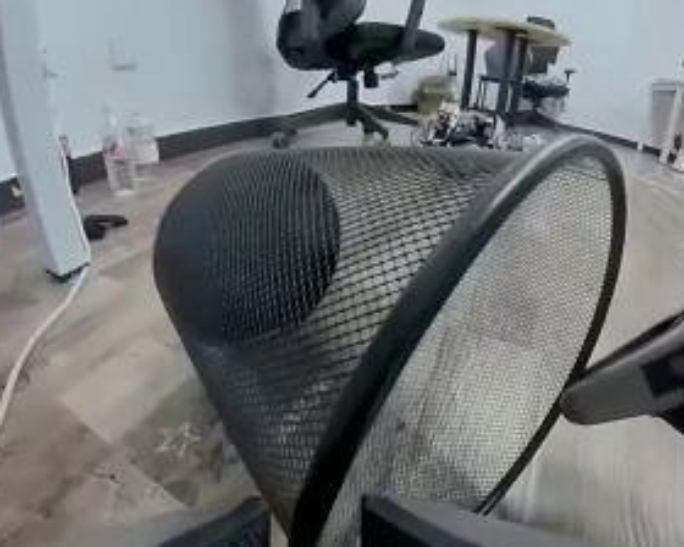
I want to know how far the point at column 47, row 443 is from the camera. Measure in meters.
About 0.230 meters.
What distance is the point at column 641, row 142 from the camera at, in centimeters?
I'd say 348.5 centimeters.
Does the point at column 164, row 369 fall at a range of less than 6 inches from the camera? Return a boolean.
false
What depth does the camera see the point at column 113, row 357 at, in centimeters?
About 33.1 centimeters from the camera.
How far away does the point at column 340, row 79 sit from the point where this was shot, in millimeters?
Close to 1415 millimeters.
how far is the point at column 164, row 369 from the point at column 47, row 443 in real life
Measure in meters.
0.126 meters or so.
